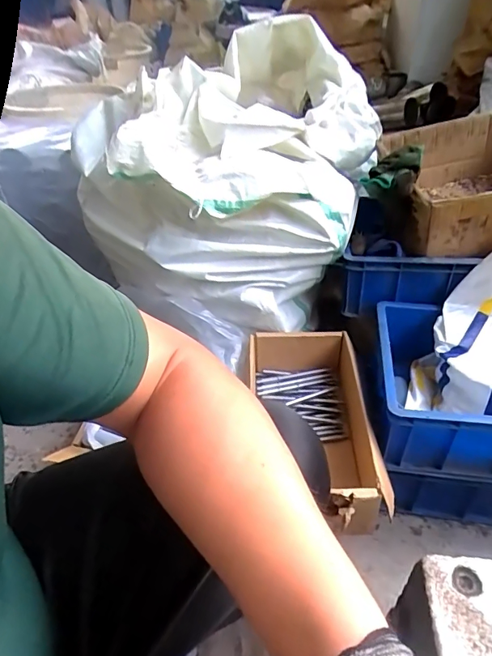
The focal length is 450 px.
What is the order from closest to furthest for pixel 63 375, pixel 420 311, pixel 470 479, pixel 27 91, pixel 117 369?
pixel 63 375, pixel 117 369, pixel 470 479, pixel 420 311, pixel 27 91

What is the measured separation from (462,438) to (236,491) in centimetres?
53.8

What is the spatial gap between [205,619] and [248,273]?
0.606 m

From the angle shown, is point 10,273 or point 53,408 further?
point 53,408

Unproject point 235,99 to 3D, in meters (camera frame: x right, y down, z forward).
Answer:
(-0.022, -0.498, 0.985)

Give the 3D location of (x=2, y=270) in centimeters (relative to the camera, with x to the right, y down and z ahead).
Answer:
(-13.4, -3.1, 24.9)

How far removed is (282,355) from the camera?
3.132 feet

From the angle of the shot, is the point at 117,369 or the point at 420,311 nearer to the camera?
the point at 117,369

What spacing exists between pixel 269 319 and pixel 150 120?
0.418 meters

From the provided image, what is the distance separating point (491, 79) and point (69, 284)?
125.0 cm

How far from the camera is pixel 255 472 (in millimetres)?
293

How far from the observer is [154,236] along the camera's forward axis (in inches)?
33.61

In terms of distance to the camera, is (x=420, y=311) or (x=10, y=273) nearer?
(x=10, y=273)

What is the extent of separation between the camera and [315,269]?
89.4 centimetres

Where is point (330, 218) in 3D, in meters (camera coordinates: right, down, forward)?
(0.154, -0.200, 0.823)

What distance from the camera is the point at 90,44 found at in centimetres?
203.6

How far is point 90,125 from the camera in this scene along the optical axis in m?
0.915

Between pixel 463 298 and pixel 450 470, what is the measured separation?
0.310 m

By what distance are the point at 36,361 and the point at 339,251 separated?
2.204ft

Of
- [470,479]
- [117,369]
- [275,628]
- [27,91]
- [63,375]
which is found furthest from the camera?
[27,91]

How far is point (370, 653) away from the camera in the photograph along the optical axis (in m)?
0.209

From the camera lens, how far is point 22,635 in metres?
0.312

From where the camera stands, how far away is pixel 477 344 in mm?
801
